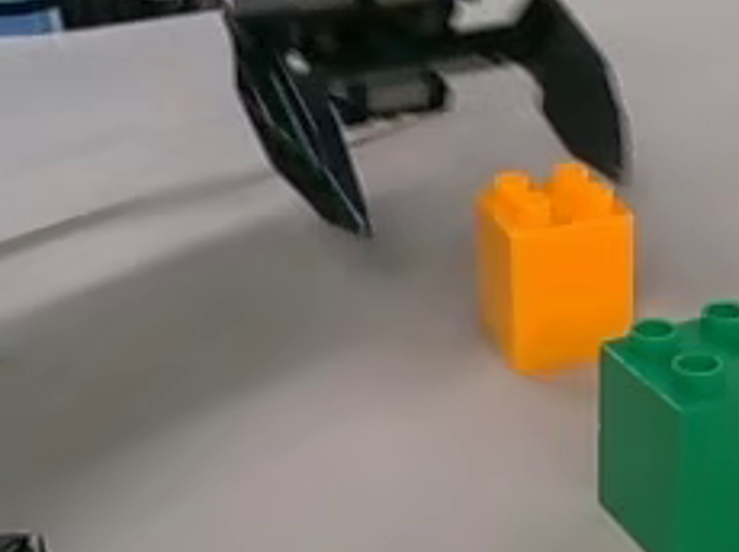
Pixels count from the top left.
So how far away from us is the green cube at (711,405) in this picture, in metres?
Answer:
Roughly 0.225m.
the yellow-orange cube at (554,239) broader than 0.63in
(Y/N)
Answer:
Y
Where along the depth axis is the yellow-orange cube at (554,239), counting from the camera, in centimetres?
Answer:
Its depth is about 30.0cm.
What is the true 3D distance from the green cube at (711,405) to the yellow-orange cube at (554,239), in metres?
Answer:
It's about 0.089m.
